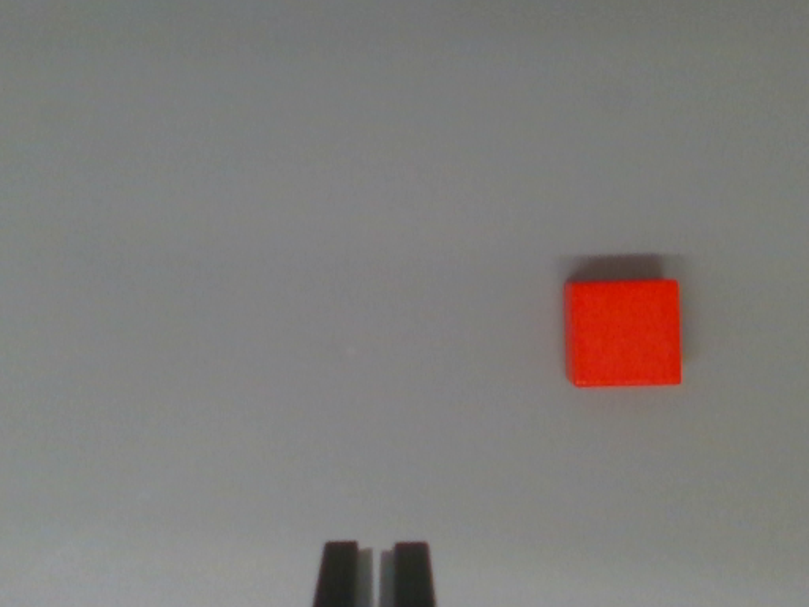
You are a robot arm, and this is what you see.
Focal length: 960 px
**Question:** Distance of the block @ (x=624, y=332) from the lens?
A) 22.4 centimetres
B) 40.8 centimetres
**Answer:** B

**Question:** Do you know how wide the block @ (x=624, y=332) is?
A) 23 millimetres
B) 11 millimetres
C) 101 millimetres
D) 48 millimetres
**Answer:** D

